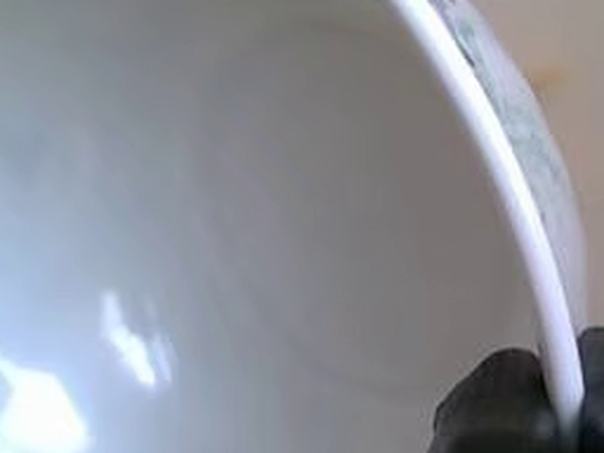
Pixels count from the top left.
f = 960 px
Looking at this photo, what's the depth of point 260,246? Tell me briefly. The range from the camera to point 260,246 is 16.6 cm.
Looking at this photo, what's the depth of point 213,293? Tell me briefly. The range from the camera to point 213,293 is 17.3 cm.
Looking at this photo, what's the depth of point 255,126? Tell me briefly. The range from the camera to point 255,126 is 15.9 cm.
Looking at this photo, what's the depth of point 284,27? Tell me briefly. The range from the camera to point 284,27 is 14.6 cm.
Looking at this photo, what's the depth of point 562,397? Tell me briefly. The range from the camera to point 562,397 is 7.6 cm.
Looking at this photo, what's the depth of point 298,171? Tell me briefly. The range from the camera to point 298,171 is 15.7 cm.
